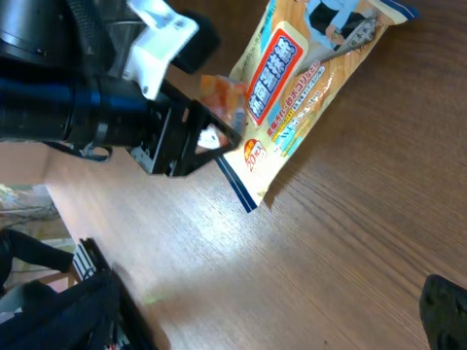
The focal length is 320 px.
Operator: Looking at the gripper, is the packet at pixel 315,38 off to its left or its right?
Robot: right
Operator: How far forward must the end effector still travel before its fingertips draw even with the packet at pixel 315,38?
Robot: 21.2 centimeters
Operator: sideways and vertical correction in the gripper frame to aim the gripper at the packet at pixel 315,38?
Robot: 3.7 centimeters right, 6.5 centimeters up
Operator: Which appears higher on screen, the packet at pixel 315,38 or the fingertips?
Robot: the packet at pixel 315,38
